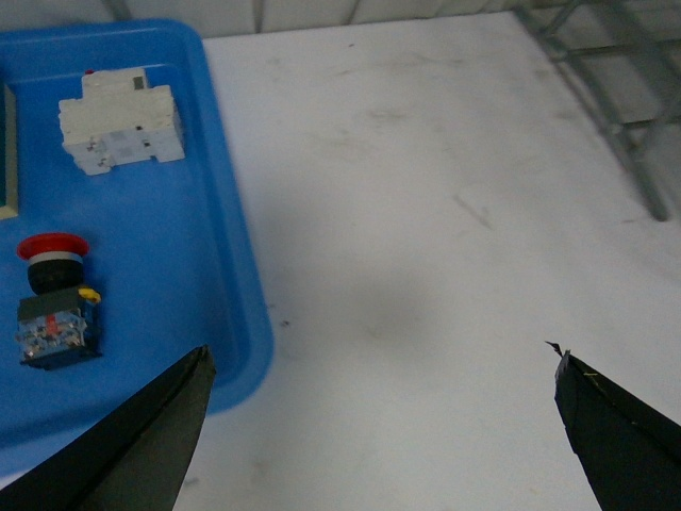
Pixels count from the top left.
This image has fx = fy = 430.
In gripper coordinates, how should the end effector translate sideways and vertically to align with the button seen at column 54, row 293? It's 7in to the left and 3in down.
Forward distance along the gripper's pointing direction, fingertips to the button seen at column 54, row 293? About 5in.
